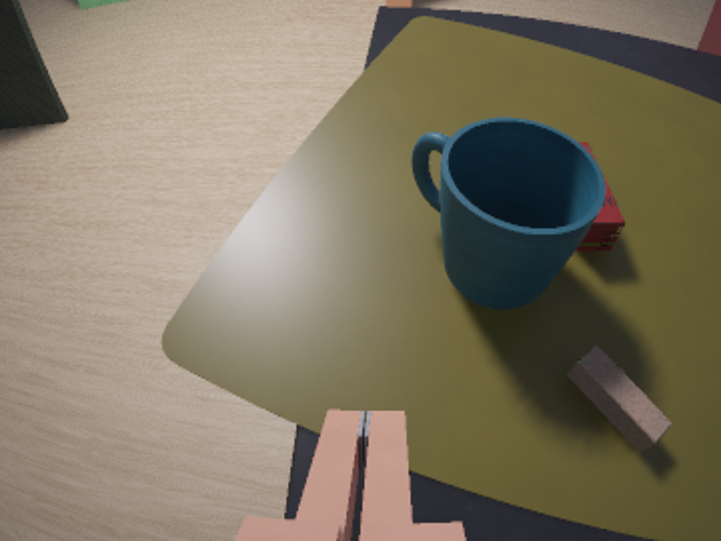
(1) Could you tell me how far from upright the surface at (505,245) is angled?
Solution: ~3 deg
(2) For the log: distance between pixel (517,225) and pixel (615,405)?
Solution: ~13 cm
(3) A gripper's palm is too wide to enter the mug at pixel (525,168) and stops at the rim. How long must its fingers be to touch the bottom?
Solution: ~7 cm
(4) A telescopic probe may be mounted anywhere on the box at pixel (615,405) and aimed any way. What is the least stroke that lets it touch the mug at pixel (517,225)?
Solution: ~4 cm
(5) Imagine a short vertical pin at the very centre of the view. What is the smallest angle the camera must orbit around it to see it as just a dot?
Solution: ~35 deg
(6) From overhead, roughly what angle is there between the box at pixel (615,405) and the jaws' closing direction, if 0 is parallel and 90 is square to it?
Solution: ~54 deg
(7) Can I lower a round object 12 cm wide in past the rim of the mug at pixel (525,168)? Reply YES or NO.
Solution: NO
